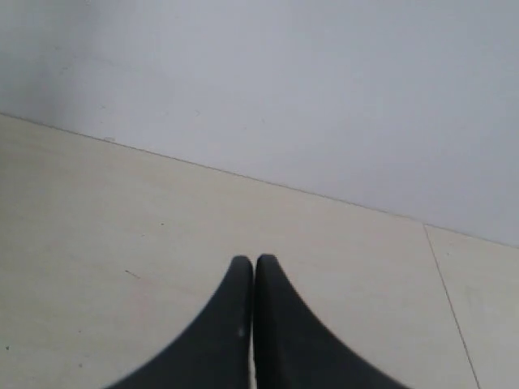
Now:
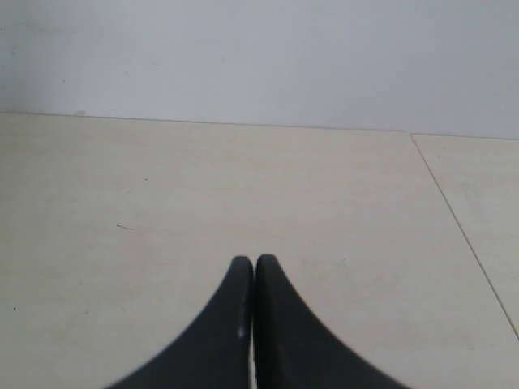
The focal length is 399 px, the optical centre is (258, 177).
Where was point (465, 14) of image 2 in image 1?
[503, 131]
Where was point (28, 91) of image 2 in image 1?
[64, 110]
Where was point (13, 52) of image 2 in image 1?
[60, 72]
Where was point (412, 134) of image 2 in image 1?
[425, 225]
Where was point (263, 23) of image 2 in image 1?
[309, 98]
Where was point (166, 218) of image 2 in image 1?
[176, 271]
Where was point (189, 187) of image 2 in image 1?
[203, 240]
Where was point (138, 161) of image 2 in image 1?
[157, 202]
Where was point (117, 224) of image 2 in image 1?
[127, 269]
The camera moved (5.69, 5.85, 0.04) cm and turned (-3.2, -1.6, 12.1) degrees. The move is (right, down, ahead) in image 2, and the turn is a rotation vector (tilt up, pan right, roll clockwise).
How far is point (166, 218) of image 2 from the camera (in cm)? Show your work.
Match in image 1: (176, 271)
Lens distortion: small
Without the rotation = (176, 271) rotated by (3.2, 1.6, -12.1) degrees = (207, 261)
Parallax in y = 261 - 218 = 43 px
Pixels from centre = 261 - 177 = 84 px
Depth = (focal length * move down - pixels from centre * move ahead) / parallax = (399 * 5.85 - 84 * 0.04) / 43 = (2334.15 - 3.36) / 43 = 2330.79 / 43 = 54.2 cm
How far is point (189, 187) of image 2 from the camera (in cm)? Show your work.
Match in image 1: (203, 240)
Lens distortion: small
Without the rotation = (203, 240) rotated by (3.2, 1.6, -12.1) degrees = (227, 226)
Parallax in y = 226 - 187 = 39 px
Pixels from centre = 226 - 177 = 49 px
Depth = (focal length * move down - pixels from centre * move ahead) / parallax = (399 * 5.85 - 49 * 0.04) / 39 = (2334.15 - 1.96) / 39 = 2332.19 / 39 = 59.8 cm
